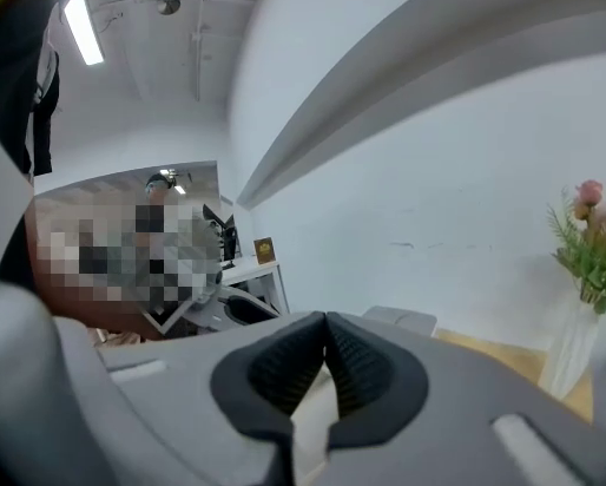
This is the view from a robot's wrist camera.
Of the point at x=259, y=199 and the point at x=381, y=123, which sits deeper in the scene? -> point at x=259, y=199
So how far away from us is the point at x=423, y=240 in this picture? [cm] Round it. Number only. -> 42
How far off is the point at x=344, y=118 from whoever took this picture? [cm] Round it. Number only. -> 57
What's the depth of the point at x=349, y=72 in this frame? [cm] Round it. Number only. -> 36
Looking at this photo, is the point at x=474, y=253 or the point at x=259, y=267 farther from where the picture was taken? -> point at x=259, y=267
